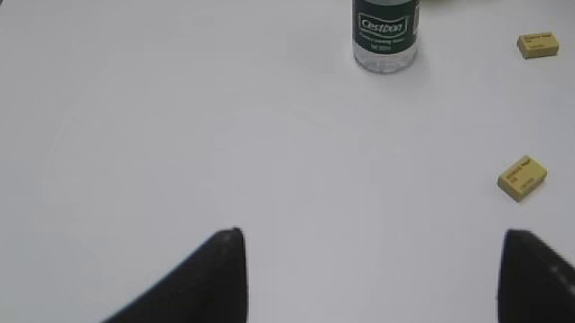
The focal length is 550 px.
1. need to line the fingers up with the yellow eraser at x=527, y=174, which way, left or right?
right
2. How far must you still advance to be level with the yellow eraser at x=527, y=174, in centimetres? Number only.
25.6
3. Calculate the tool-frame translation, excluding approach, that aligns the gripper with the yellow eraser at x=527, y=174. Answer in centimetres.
11.5 to the right; 10.0 down
